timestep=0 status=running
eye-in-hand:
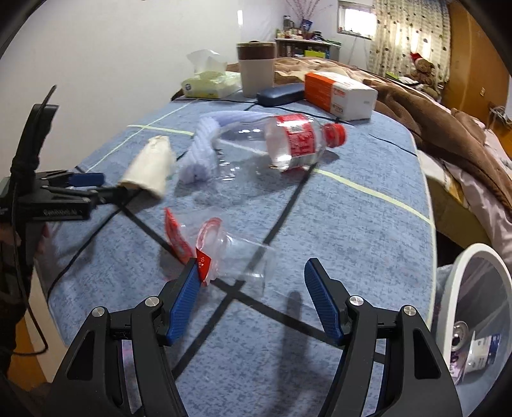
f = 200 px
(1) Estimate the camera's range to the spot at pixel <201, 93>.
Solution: 403 millimeters
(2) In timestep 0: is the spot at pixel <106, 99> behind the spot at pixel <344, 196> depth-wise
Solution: yes
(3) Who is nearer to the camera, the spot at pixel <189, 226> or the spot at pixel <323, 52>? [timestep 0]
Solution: the spot at pixel <189, 226>
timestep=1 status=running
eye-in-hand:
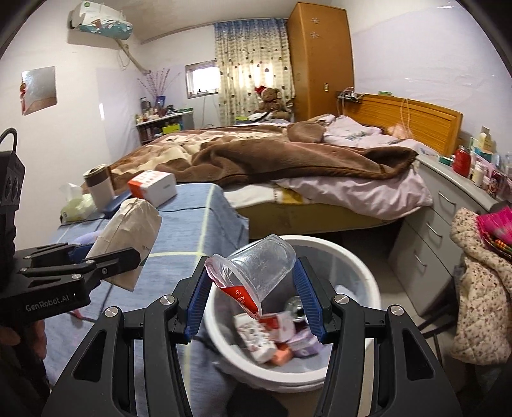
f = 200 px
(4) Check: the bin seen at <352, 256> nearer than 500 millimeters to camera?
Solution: yes
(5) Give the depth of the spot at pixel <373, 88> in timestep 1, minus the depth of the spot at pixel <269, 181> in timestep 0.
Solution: 1068 millimeters
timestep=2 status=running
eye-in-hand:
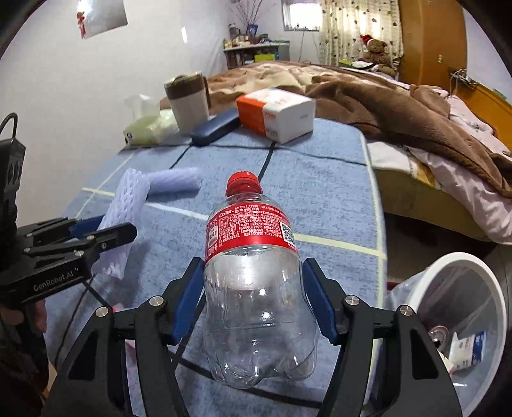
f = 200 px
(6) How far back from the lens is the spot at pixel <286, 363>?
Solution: 72 millimeters
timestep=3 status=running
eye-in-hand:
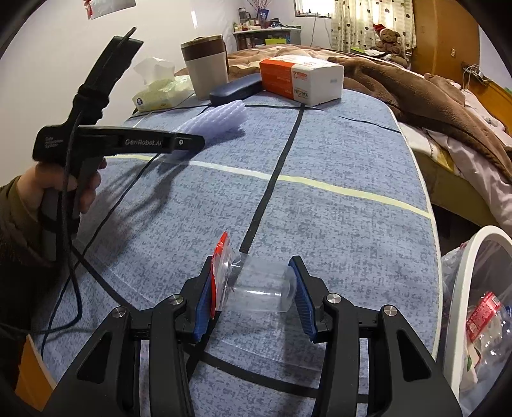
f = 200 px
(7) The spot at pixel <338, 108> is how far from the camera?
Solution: 261 millimeters
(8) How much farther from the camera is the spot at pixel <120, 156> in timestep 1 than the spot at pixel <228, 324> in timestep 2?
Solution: 1800 millimeters
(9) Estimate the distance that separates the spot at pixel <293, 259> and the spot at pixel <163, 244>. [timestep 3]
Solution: 103 millimeters
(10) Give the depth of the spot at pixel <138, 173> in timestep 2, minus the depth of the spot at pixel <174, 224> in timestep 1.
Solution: -224 millimeters
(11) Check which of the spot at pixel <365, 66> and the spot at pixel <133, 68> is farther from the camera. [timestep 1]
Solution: the spot at pixel <133, 68>
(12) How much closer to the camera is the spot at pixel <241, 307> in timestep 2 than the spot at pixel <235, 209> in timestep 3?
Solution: 75 millimeters
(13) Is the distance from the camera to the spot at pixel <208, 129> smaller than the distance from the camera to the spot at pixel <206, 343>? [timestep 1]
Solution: no
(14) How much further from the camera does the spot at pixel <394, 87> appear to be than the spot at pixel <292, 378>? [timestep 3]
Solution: 310 millimeters
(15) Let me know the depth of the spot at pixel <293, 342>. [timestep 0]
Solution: 103 millimeters
